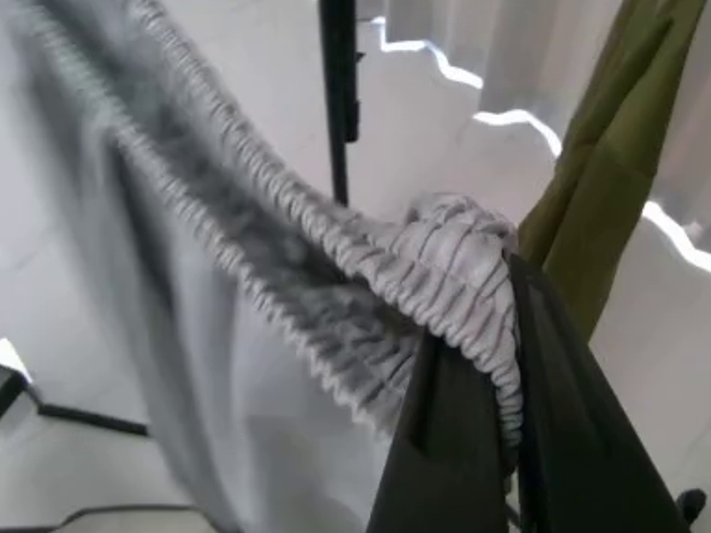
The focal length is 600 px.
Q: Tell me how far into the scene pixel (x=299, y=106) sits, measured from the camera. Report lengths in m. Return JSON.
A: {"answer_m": 1.60}
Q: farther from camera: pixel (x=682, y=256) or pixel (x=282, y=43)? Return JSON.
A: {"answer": "pixel (x=282, y=43)"}
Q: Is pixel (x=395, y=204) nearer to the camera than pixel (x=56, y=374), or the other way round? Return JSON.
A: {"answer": "pixel (x=56, y=374)"}
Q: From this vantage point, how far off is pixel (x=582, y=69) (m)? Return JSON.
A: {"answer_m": 1.26}
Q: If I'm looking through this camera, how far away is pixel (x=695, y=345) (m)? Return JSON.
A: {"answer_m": 1.14}
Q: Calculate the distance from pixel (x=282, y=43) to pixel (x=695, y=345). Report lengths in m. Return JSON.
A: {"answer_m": 1.35}
